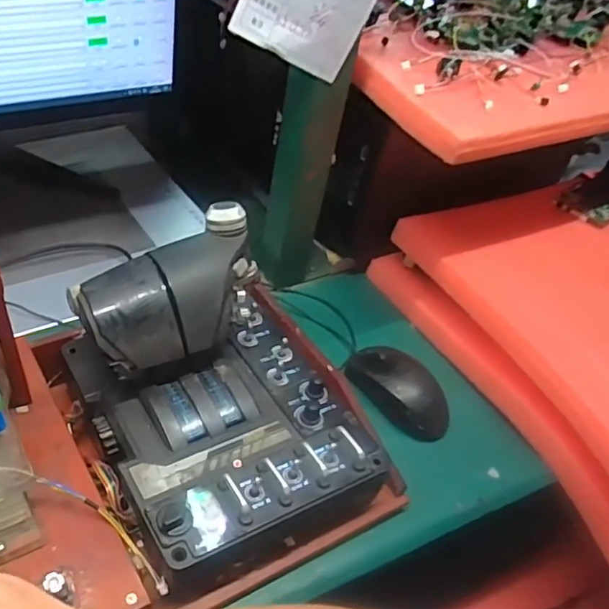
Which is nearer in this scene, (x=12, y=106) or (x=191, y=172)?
(x=12, y=106)

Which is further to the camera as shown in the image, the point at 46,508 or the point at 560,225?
the point at 560,225

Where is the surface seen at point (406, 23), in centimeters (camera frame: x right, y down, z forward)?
(8.9, -25.9, 61.1)

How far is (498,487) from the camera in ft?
1.658

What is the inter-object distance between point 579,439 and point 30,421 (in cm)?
44.1

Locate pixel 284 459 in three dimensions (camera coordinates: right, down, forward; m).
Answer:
(-0.016, 0.115, 0.409)

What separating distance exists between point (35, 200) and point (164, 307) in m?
0.353

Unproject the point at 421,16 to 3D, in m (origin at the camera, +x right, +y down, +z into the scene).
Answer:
(0.103, -0.267, 0.617)

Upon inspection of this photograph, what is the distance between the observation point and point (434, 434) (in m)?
0.529

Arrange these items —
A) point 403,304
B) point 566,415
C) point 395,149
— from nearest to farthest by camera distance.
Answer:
1. point 566,415
2. point 395,149
3. point 403,304

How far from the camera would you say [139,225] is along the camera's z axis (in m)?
0.671

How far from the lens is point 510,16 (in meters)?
0.638

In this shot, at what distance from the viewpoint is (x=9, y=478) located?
320 mm

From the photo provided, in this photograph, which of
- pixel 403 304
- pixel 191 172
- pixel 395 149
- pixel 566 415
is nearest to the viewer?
pixel 566 415

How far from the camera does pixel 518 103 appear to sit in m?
0.557

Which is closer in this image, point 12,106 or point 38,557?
point 38,557

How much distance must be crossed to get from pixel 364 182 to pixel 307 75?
0.134 meters

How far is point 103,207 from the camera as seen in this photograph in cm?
68.7

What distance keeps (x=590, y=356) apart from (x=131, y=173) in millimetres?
567

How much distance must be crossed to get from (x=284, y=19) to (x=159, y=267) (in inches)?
8.39

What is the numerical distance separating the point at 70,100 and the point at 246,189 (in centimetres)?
25.2

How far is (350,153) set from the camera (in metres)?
0.622

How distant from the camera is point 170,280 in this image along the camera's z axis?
42.6 cm
